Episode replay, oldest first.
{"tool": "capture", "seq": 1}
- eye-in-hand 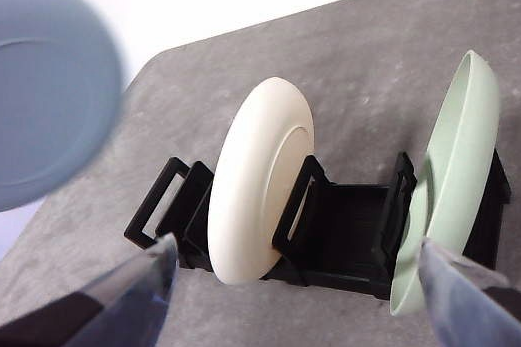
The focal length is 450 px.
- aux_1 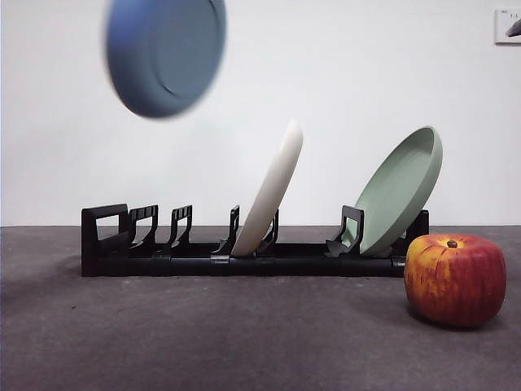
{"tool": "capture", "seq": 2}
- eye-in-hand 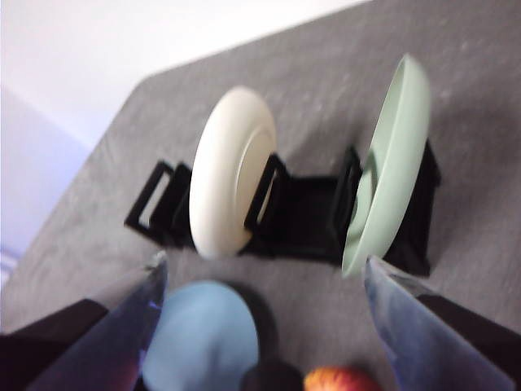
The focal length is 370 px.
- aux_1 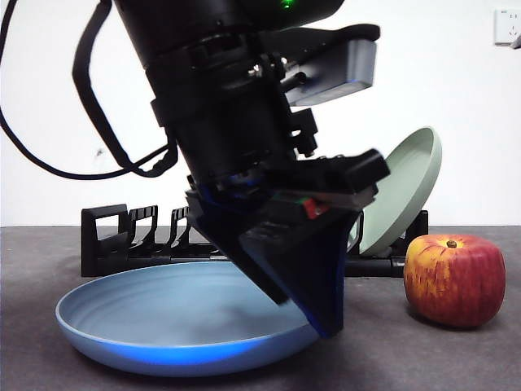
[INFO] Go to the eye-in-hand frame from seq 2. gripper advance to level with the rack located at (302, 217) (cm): 31
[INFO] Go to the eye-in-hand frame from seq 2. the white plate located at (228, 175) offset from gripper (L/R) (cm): left: 4
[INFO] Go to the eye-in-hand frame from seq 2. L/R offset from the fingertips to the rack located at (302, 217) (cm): right: 5
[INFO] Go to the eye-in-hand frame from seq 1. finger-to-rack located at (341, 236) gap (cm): 34
